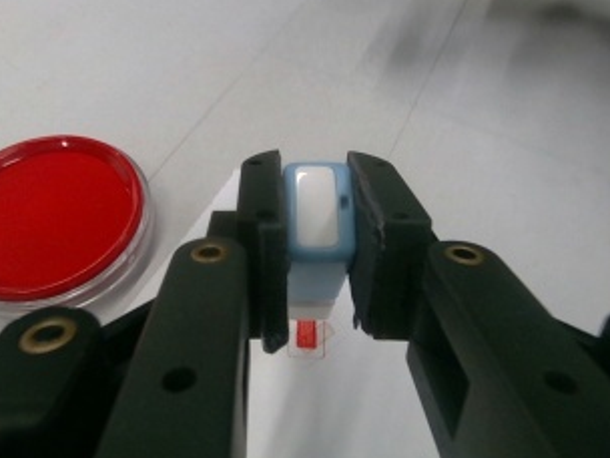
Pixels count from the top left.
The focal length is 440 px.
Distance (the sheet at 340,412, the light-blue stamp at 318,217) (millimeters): 79
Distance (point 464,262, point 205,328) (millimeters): 46
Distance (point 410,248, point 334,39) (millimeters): 213
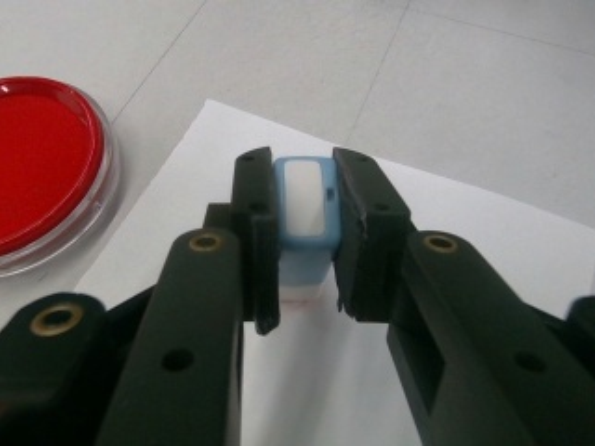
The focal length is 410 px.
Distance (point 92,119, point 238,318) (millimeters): 113
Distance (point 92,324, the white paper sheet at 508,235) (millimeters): 131
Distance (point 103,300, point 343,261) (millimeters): 81
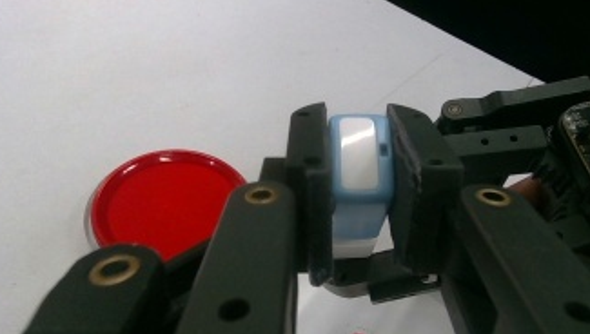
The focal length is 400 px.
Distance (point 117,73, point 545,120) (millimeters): 263
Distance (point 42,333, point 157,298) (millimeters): 15
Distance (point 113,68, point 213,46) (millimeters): 80
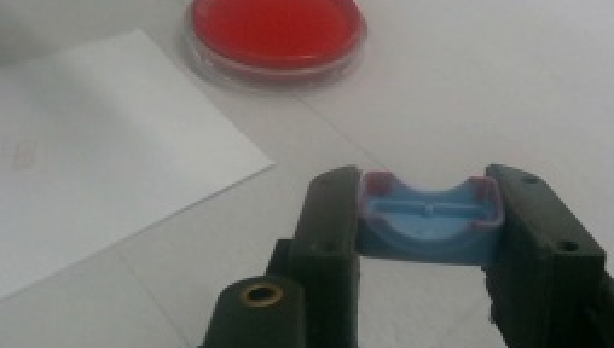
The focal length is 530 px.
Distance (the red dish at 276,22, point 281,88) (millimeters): 34
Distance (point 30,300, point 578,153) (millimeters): 201
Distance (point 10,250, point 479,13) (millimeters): 243
